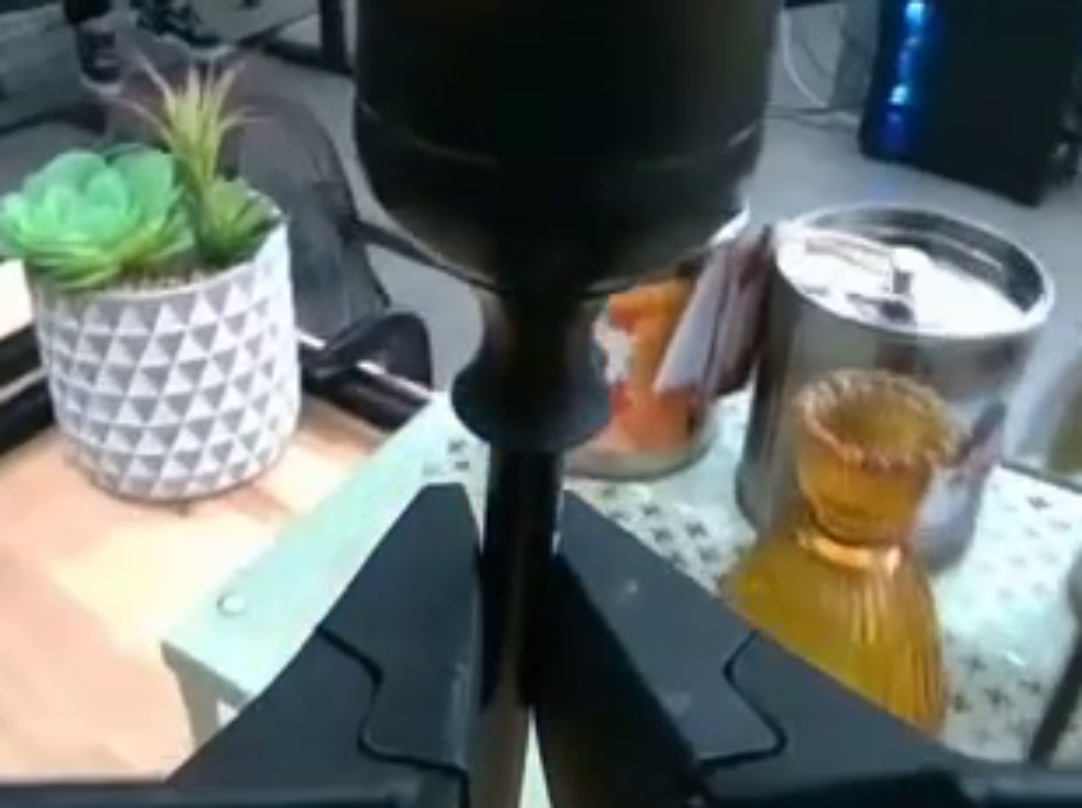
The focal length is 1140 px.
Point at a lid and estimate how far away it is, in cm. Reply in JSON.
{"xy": [901, 267], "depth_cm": 33.3}
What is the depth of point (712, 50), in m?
0.072
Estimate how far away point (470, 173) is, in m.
0.076
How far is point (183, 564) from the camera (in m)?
0.566
